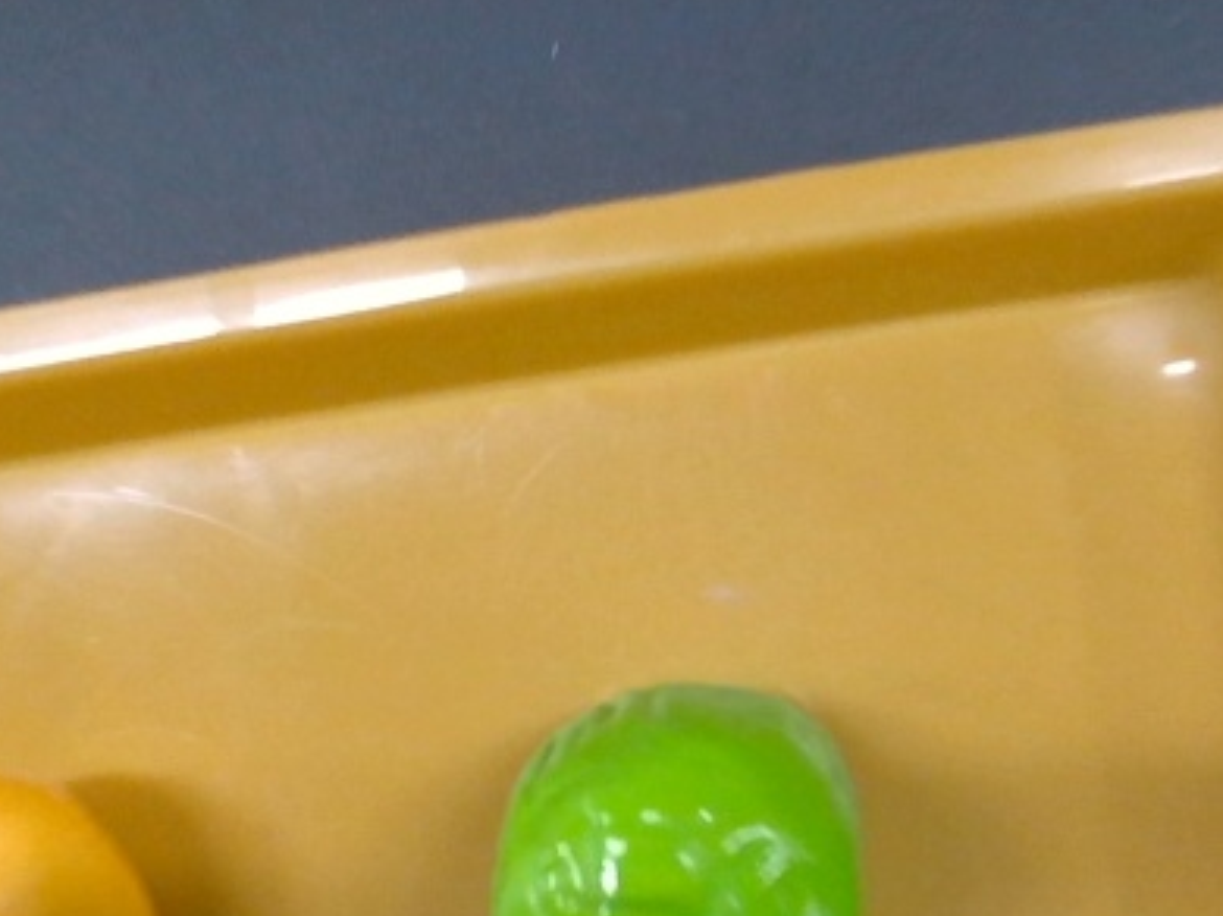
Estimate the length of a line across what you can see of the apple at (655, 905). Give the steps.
Physical size ≈ 6.0 cm
Edge pixels: (493, 905), (860, 905)
Apparent size = 860 - 493 = 367 px
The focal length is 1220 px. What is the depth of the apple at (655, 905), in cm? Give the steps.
Depth = focal length * physical size / apparent size = 1220 * 6.0 / 367 = 19.9 cm
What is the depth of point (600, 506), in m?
0.252
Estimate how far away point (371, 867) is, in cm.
25.8
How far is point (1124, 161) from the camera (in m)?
0.221
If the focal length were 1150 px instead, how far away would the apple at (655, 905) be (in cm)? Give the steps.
Depth = focal length * physical size / apparent size = 1150 * 6.0 / 367 = 18.8 cm
